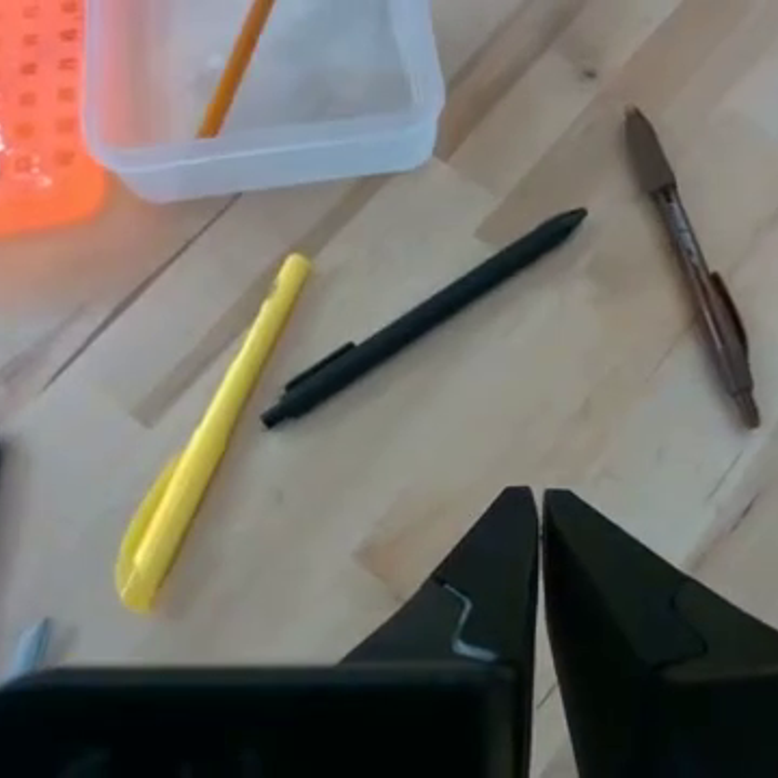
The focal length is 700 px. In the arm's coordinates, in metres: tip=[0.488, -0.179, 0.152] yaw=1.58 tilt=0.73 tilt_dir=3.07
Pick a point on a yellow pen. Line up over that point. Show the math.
Yellow pen: at (152, 541)
Going straight down, the gripper lands at: (479, 599)
Offset right in the image: about -0.107 m
Offset up in the image: about 0.017 m
Image right, in the arm's axes = (cos(yaw), sin(yaw)) = (cos(1.58), sin(1.58)) = (-0.009, 1.000)
Image up, in the arm's axes = (-sin(yaw), cos(yaw)) = (-1.000, -0.009)
Move = offset right * image right + offset up * image up = -0.107 * (-0.009, 1.000) + 0.017 * (-1.000, -0.009) = (-0.016, -0.107) m
New position = tip + move = (0.488, -0.179) + (-0.016, -0.107) = (0.472, -0.286) m
Distance to move = sqrt((-0.016)^2 + (-0.107)^2) = 0.108 m
Lined up before the move (within 0.02 m)? 0.108 >= 0.02, so no
